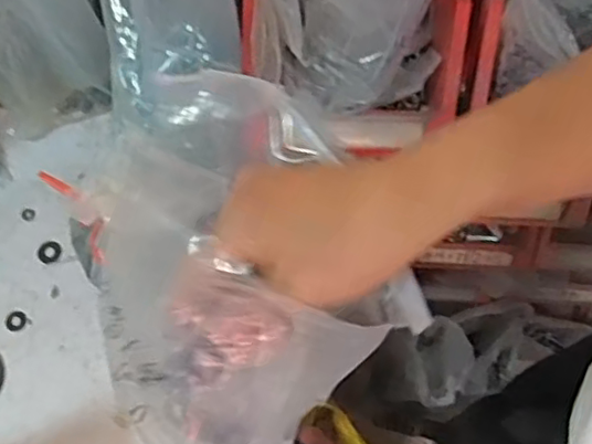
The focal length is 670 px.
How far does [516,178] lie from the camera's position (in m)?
0.31

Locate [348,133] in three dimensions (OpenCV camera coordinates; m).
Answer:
(0.052, -0.087, 0.677)

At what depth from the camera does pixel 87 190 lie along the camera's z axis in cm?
54.3

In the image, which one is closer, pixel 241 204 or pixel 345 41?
pixel 241 204

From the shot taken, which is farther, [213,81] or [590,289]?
[590,289]

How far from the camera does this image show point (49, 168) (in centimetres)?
76.0

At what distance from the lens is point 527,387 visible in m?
0.72

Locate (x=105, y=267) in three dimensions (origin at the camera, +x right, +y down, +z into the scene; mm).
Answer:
(-157, 38, 545)

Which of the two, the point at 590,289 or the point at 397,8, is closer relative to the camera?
the point at 397,8

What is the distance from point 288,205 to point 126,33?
0.38 meters

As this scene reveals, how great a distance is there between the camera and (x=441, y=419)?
1.36m

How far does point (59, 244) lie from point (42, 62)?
0.19 meters

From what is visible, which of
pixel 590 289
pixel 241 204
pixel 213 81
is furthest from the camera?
pixel 590 289

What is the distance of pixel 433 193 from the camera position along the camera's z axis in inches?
11.89

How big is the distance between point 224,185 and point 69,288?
253 millimetres

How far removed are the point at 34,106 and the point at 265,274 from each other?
0.55m

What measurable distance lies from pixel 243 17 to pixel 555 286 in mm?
929

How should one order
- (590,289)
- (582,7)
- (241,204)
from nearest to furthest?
1. (241,204)
2. (582,7)
3. (590,289)

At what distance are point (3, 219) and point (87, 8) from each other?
250mm

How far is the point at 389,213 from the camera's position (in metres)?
0.30

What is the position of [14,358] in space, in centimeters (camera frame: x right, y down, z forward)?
(-29.4, 14.2, 68.1)

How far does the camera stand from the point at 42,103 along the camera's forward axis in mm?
755

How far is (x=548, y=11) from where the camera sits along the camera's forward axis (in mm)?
573
